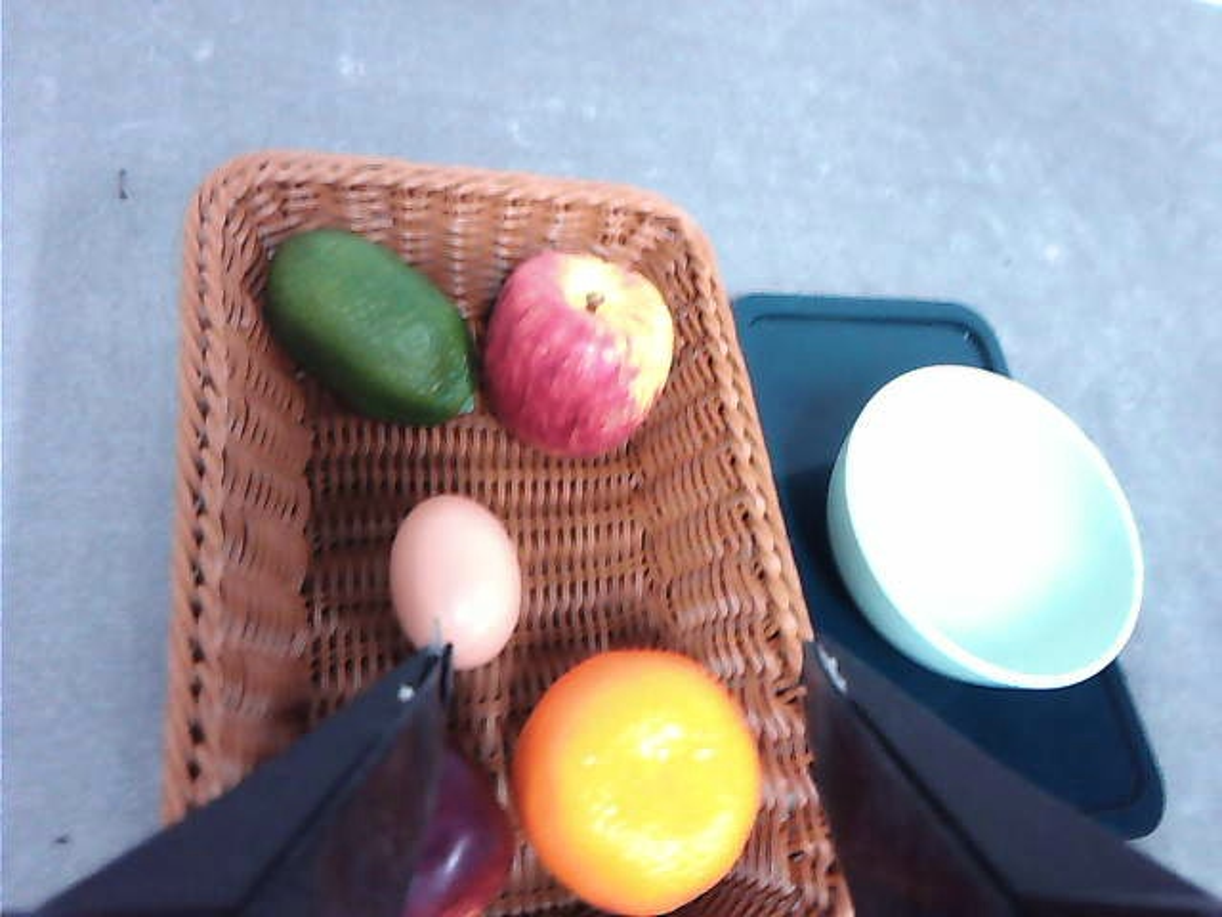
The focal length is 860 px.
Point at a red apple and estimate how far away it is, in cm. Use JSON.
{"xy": [579, 352], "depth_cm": 30.1}
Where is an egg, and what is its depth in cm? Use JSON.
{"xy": [455, 574], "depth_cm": 28.4}
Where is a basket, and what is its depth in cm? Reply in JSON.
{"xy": [652, 543], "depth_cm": 35.5}
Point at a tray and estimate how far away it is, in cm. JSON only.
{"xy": [821, 352], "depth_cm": 44.4}
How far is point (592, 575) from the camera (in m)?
0.344
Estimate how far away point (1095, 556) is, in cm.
38.7
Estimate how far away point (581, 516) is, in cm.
35.2
